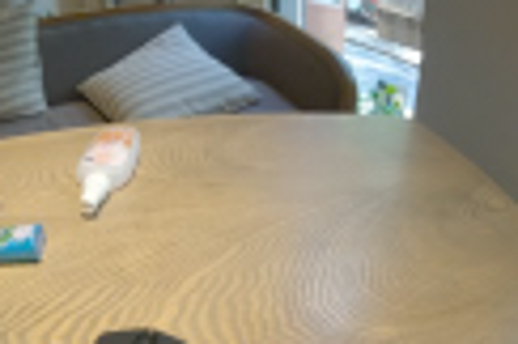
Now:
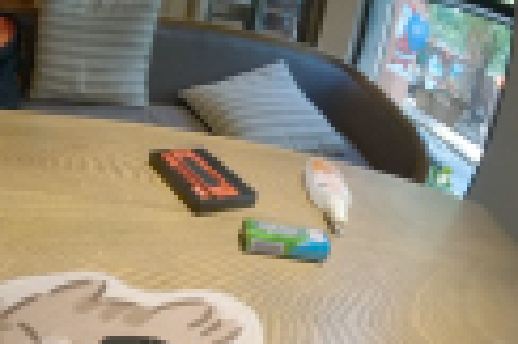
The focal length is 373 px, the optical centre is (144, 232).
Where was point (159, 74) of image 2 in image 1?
[53, 75]
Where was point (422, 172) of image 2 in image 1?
[350, 100]
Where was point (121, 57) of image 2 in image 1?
[9, 71]
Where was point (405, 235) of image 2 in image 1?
[222, 186]
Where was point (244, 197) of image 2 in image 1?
out of view
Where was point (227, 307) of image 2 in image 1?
out of view
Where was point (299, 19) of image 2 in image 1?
out of view
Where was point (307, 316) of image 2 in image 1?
out of view
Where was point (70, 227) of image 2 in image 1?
out of view
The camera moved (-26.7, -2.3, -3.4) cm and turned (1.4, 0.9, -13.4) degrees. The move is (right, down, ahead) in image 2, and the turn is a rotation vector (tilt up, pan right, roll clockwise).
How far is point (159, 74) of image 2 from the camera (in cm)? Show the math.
Same point in image 1: (53, 75)
Lens distortion: too large to triangulate
Estimated depth ≈ 129.2 cm
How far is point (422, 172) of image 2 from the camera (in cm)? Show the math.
Same point in image 1: (350, 100)
Lens distortion: too large to triangulate
Estimated depth ≈ 96.2 cm
